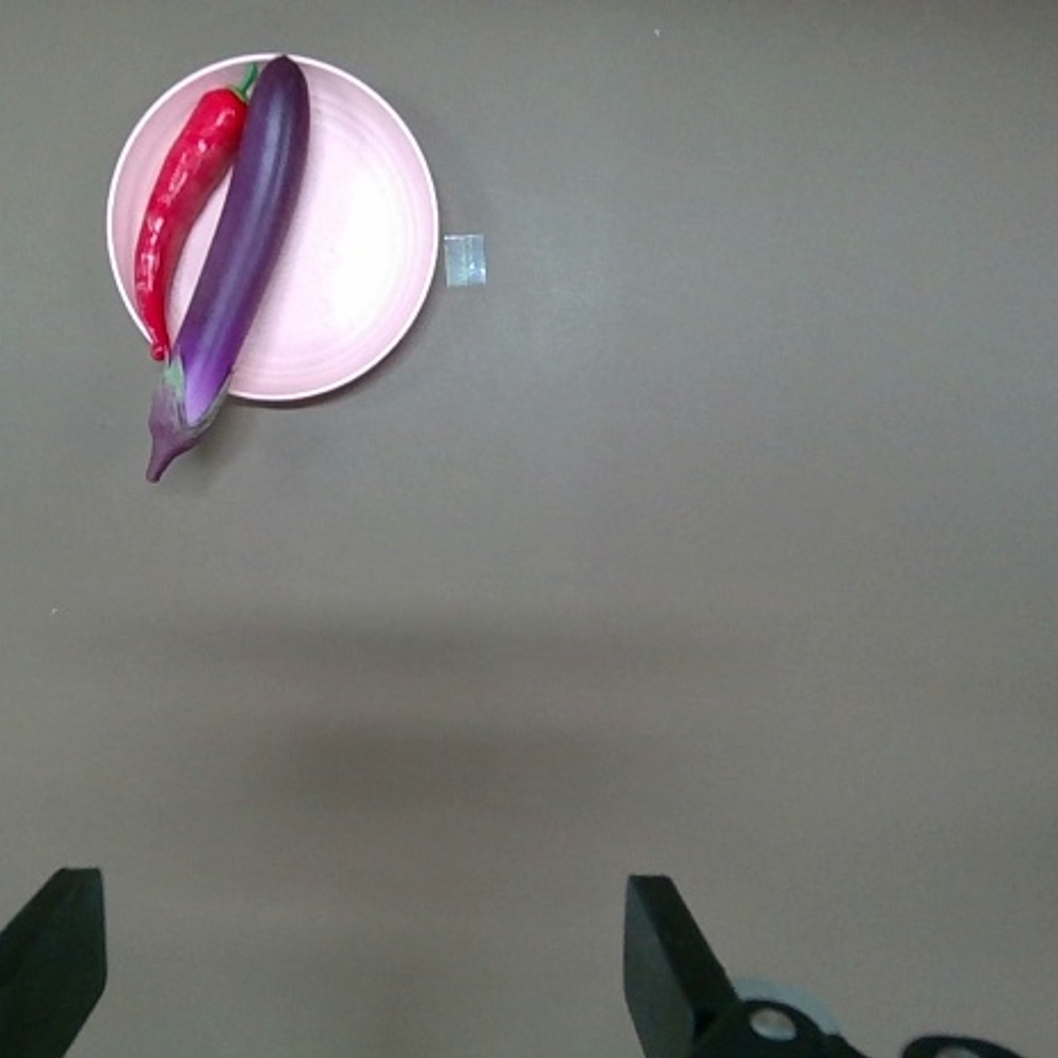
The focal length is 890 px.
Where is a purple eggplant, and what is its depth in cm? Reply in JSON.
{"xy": [267, 172], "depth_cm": 49.8}
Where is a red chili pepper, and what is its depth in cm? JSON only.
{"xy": [201, 153], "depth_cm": 51.1}
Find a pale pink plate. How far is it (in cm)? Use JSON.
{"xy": [359, 261], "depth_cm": 54.0}
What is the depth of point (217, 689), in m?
0.589
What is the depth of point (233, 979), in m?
0.618
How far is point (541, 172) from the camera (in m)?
0.536
